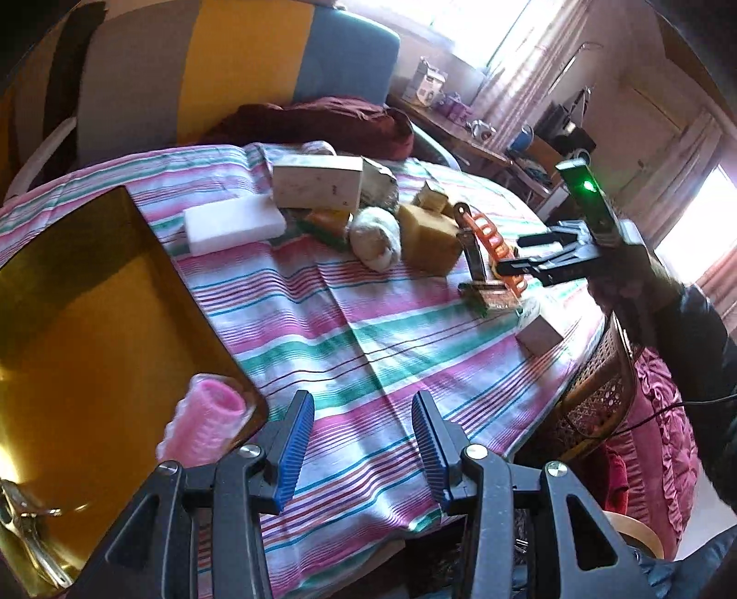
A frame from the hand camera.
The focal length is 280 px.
If motion from the furry white toy's position to the pink ribbed roller's position continued one more equal step, would it end up to the right or left of the pink ribbed roller?
Left

Rotate the picture so its right edge becomes the top. Is the pink ribbed roller now above or below the tan sponge block at column 429, row 240?
Below

To start with the rightmost of the two items in the image, which should the arm pick up, the white foam block at column 233, row 224 or the furry white toy?
The furry white toy

If a printer prints this photo starting from its bottom edge, which of the pink ribbed roller or the furry white toy gets printed first?
The pink ribbed roller

Would the pink ribbed roller need a longer hook than the white foam block at column 233, row 224 to pull it in to the camera?
No

If you cut the picture in two and binned the half with the part of the orange plastic rack at column 500, row 251, which half, left or right, did you bin?
Right

